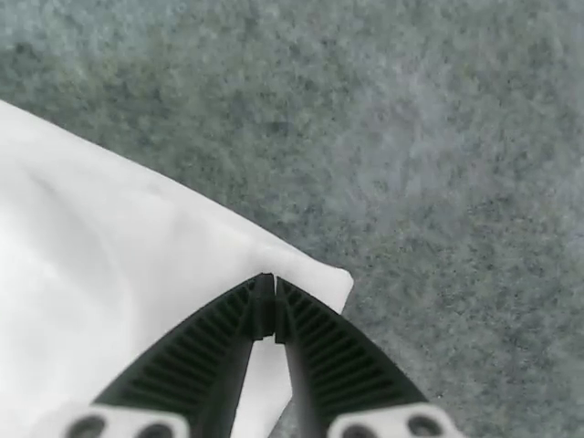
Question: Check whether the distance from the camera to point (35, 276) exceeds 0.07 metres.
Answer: Yes

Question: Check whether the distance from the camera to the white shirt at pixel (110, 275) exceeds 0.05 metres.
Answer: Yes

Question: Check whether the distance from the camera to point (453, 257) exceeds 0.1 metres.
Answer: Yes

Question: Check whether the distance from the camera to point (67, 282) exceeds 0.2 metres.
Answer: No

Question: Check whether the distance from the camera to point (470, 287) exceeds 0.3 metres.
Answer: No

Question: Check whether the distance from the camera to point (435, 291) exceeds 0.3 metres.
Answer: No

